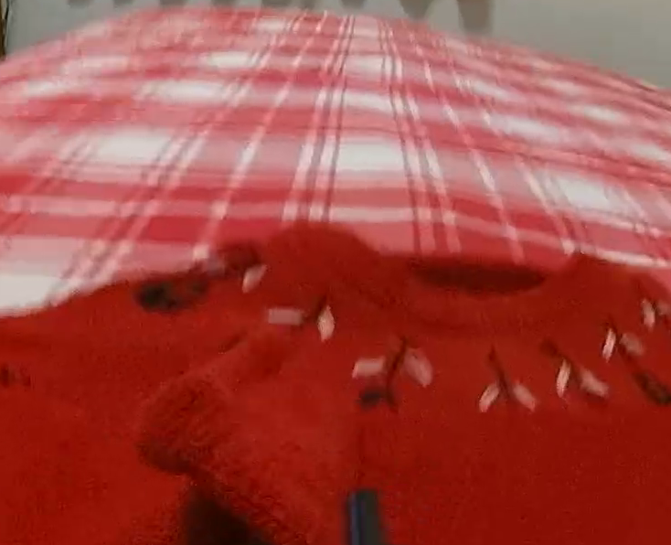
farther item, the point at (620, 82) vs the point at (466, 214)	The point at (620, 82).
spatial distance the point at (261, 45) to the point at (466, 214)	53.5 cm.
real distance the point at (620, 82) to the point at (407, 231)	96.2 cm.
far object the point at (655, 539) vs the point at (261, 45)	The point at (261, 45).
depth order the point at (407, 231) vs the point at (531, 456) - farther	The point at (407, 231).
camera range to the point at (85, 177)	32.2 cm.
